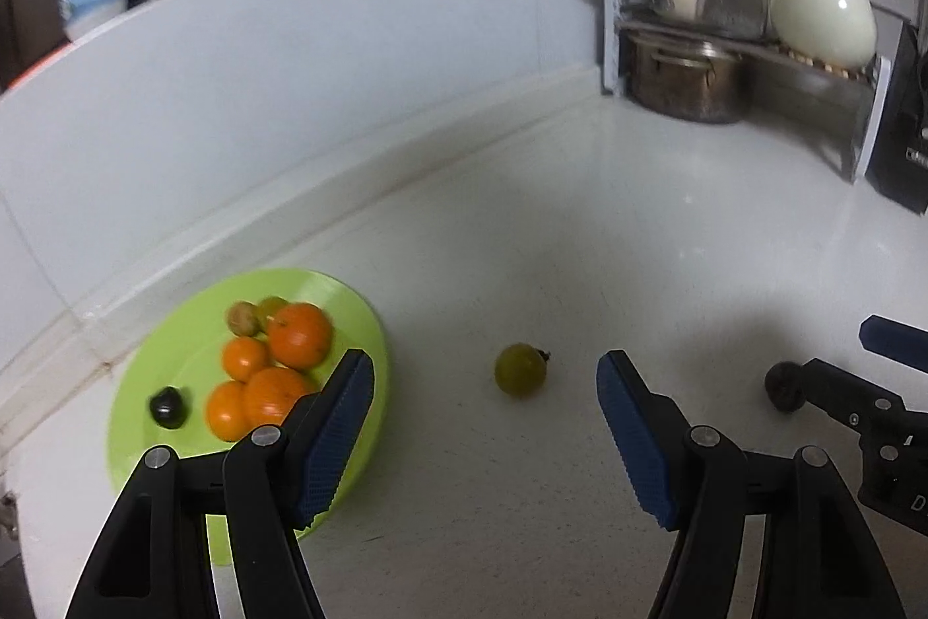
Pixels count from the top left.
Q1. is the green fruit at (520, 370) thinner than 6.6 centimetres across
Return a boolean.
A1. true

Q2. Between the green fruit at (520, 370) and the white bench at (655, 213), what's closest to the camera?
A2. the green fruit

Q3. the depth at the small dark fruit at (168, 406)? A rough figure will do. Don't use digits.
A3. eighteen centimetres

